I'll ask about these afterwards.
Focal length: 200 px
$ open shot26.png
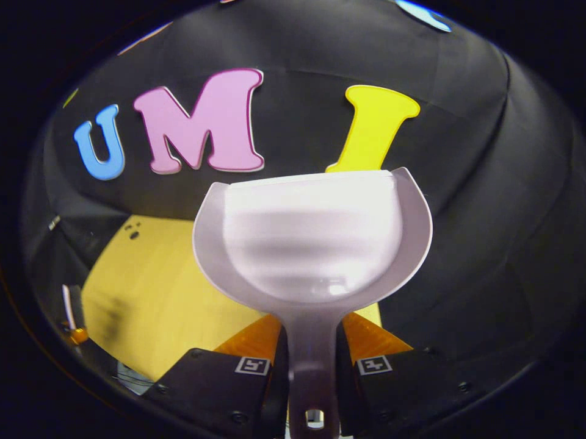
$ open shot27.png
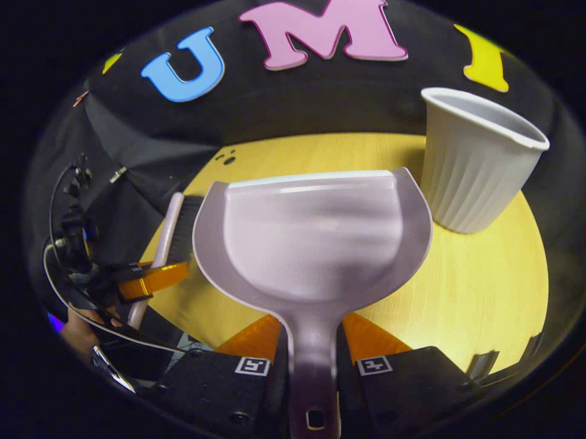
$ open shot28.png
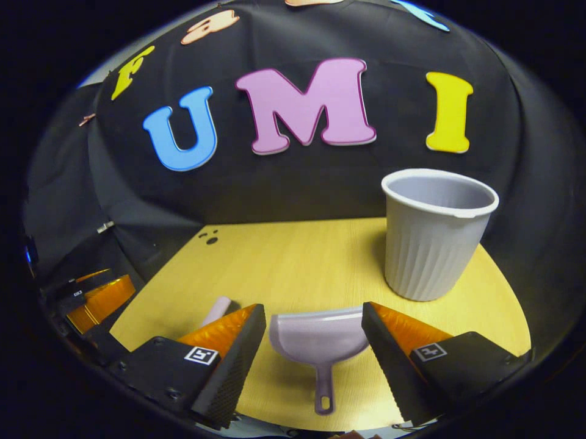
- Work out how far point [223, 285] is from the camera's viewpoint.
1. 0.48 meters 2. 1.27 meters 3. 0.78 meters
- 1
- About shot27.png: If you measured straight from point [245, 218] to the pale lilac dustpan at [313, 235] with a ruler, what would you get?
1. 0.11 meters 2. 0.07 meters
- 2
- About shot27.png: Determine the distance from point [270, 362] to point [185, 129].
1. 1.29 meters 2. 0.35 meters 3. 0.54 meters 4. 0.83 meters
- 4
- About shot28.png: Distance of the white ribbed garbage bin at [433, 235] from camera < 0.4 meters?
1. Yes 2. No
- 1
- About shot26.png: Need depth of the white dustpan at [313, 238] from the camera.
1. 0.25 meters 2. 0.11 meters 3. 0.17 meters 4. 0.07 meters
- 3
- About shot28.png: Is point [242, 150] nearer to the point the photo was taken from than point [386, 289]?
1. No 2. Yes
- 1
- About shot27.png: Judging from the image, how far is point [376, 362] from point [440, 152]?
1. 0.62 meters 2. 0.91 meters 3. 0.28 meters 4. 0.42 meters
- 3
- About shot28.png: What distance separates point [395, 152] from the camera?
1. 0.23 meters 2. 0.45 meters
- 2
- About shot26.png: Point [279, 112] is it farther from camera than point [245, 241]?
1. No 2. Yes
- 2
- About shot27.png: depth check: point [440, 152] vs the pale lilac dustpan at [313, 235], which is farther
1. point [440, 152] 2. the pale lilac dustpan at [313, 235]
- 1
